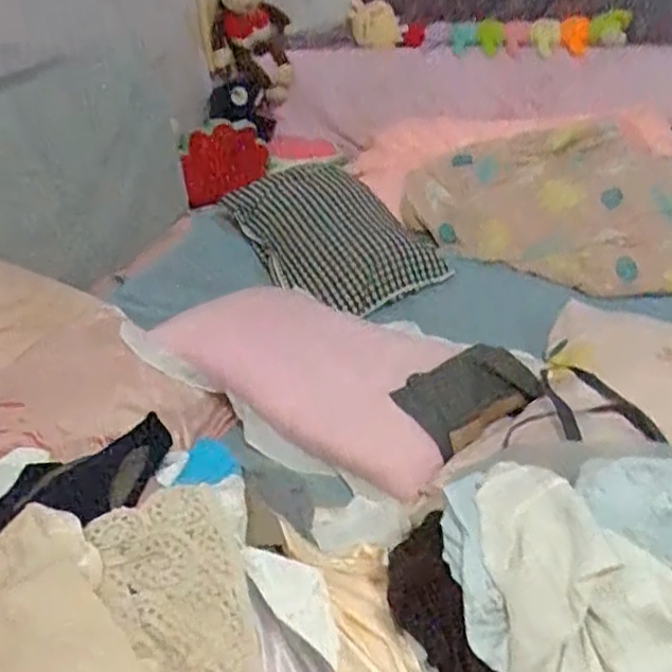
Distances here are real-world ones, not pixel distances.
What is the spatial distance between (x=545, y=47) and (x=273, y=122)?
0.96 meters

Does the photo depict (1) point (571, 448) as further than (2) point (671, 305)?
No

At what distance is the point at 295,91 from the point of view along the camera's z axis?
2.45 m

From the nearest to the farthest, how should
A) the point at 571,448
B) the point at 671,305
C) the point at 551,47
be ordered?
1. the point at 571,448
2. the point at 671,305
3. the point at 551,47

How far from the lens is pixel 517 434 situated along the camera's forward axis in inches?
43.06

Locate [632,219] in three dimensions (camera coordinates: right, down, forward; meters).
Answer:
(0.700, -0.274, 1.635)

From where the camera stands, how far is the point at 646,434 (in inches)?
41.56

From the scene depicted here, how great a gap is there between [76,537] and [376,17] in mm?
2151

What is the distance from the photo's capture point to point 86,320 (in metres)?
1.49

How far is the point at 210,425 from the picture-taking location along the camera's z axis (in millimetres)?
1386

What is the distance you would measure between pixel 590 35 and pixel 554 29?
0.614 feet

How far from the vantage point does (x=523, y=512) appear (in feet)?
2.66

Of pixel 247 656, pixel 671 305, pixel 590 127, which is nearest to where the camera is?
pixel 247 656

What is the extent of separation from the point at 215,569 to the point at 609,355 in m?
0.92

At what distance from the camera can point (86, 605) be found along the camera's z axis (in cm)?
70.8

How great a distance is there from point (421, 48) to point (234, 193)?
2.945 feet

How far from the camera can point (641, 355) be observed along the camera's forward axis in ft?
4.35

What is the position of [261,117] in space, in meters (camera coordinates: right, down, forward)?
(-0.273, -0.800, 2.531)

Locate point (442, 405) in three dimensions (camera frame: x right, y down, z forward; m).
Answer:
(0.190, 0.124, 1.234)

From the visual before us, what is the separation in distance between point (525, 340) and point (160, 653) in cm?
119.5

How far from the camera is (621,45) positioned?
2036 mm

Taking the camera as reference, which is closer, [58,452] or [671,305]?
[58,452]

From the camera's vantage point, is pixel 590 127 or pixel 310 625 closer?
pixel 310 625
